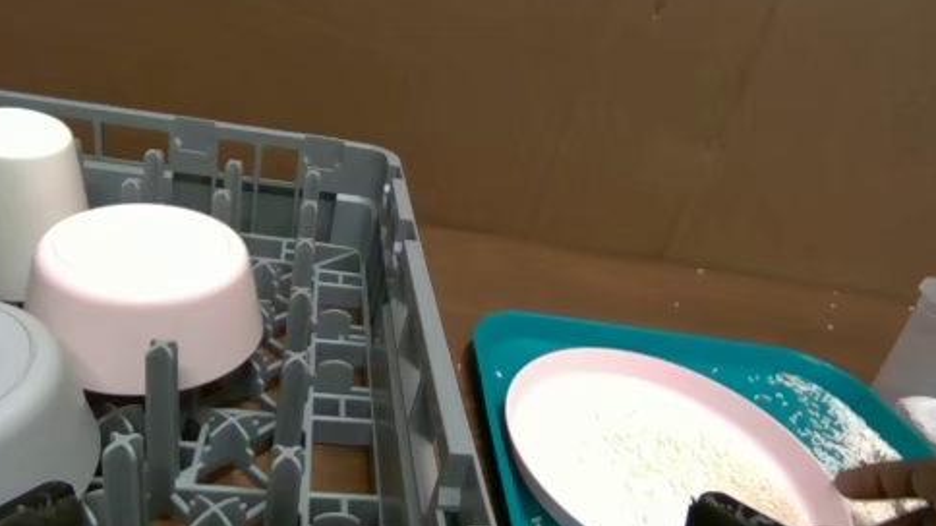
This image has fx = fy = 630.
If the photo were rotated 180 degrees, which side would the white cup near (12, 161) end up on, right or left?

right

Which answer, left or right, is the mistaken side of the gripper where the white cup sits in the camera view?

right

